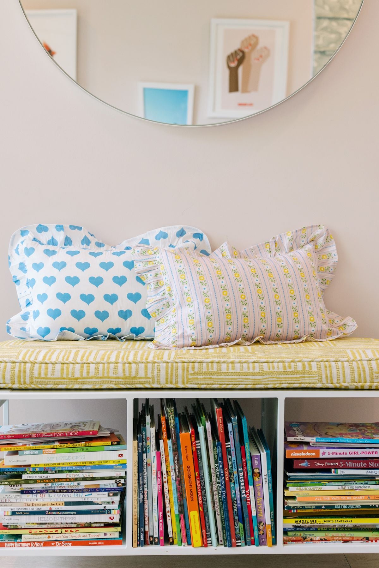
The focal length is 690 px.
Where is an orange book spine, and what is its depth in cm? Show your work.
Position in the image: (169, 479)
Opposite edges: (162, 416), (175, 543)
Size in pixels = sqrt((175 - 162)**2 + (543 - 416)**2) = 128 px
Real size ~ 24.5 cm
Depth = focal length * real size / size in pixels = 690 * 24.5 / 128 = 132.1 cm
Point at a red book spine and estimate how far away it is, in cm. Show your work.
Position in the image: (226, 473)
Opposite edges: (218, 408), (234, 546)
Size in pixels = sqrt((234 - 218)**2 + (546 - 408)**2) = 139 px
Real size ~ 26.4 cm
Depth = focal length * real size / size in pixels = 690 * 26.4 / 139 = 131.1 cm
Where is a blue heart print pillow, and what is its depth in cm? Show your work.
Position in the image: (83, 282)
Opposite edges: (17, 292), (209, 251)
Size in pixels = sqrt((209 - 17)**2 + (292 - 251)**2) = 196 px
Real size ~ 45.7 cm
Depth = focal length * real size / size in pixels = 690 * 45.7 / 196 = 160.9 cm
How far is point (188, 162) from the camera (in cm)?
173.5
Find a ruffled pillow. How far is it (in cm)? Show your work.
Position in the image: (243, 292)
Opposite edges: (147, 297), (328, 283)
Size in pixels = sqrt((328 - 147)**2 + (297 - 283)**2) = 182 px
Real size ~ 40.1 cm
Depth = focal length * real size / size in pixels = 690 * 40.1 / 182 = 152.0 cm
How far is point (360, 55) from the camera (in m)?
1.73
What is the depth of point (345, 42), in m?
1.72
